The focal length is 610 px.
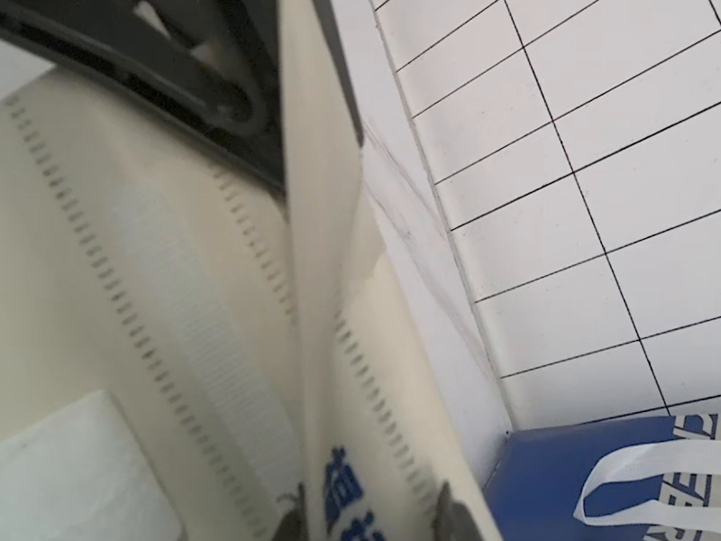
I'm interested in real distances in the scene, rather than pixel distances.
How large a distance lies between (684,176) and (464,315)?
0.759 ft

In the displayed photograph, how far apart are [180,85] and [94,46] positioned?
0.01m

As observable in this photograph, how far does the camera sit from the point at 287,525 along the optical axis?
9.0 centimetres

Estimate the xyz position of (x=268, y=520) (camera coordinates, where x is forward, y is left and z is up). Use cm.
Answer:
(10.8, 1.5, -3.9)

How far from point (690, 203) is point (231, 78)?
510mm

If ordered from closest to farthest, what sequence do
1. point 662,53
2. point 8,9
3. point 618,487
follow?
point 8,9
point 618,487
point 662,53

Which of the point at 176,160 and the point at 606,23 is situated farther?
the point at 606,23

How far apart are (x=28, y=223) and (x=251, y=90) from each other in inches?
1.82

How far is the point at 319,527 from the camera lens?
9.3 cm

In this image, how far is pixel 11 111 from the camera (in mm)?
106

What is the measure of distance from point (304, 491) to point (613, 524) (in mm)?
373

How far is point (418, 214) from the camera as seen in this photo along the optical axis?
603mm

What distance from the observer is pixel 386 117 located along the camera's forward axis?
0.62 meters

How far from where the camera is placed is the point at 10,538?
105 millimetres

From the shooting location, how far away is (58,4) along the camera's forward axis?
0.09 meters

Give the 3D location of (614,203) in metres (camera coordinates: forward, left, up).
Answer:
(0.549, -0.235, 0.060)

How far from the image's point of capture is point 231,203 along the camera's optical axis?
0.11 m

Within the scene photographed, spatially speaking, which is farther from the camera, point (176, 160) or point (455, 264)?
point (455, 264)

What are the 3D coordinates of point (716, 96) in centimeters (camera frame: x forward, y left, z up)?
(48.3, -29.8, 13.6)

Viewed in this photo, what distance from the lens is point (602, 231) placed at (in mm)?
559

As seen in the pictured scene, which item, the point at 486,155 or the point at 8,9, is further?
the point at 486,155

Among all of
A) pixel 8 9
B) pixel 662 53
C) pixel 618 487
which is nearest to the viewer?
pixel 8 9
